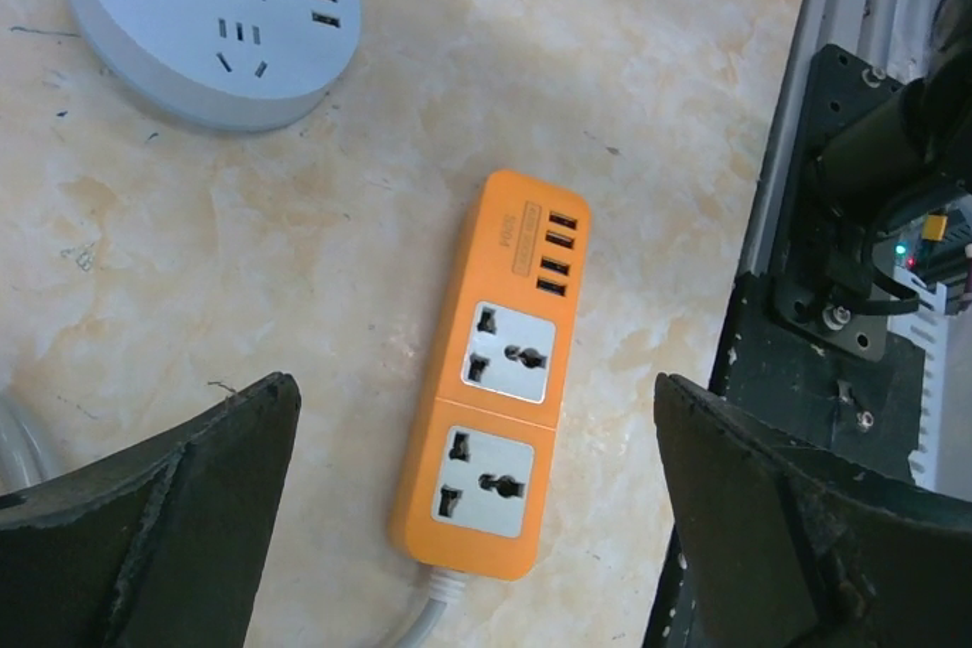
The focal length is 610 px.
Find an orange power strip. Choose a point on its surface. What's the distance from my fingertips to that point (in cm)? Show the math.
Where the fingertips would meet: pixel (474, 389), depth: about 14.9 cm
Orange power strip: pixel (498, 379), depth: about 23.0 cm
Forward = object depth - fingertip depth = 23.0 - 14.9 = 8.1 cm
Right of the fingertips: about 0.9 cm
Down from the fingertips: about 0.7 cm
Total distance = sqrt(forward^2 + right^2 + down^2) = sqrt(8.1^2 + 0.9^2 + 0.7^2) = 8.2 cm
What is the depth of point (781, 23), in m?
0.39
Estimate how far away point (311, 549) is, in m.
0.22
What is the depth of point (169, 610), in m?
0.09
